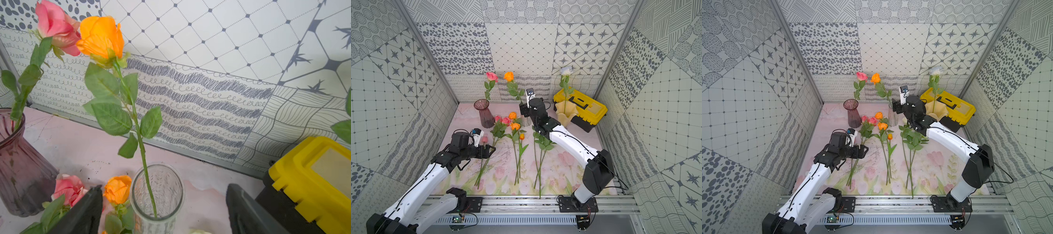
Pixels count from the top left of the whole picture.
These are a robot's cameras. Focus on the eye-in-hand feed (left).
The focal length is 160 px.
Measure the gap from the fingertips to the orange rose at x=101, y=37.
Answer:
7.3 inches
